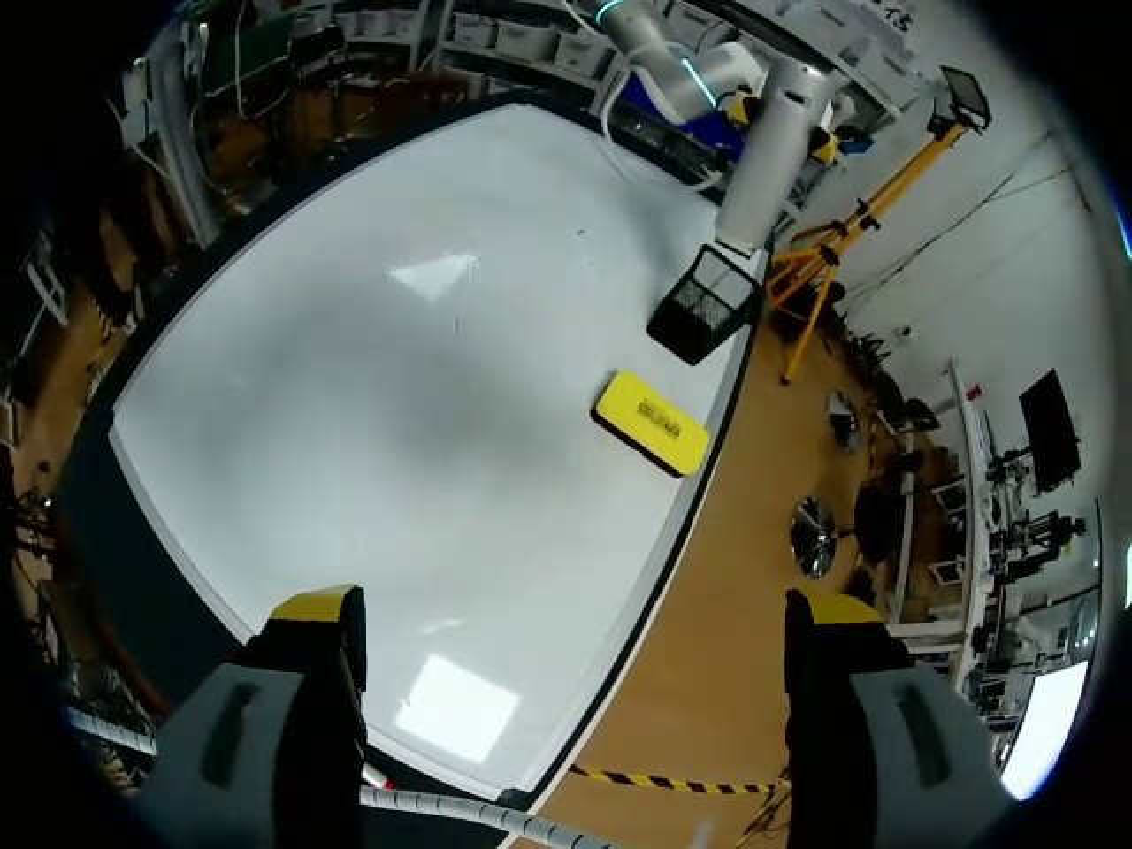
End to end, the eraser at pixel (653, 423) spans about 113mm.
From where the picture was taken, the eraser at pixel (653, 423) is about 327mm away.
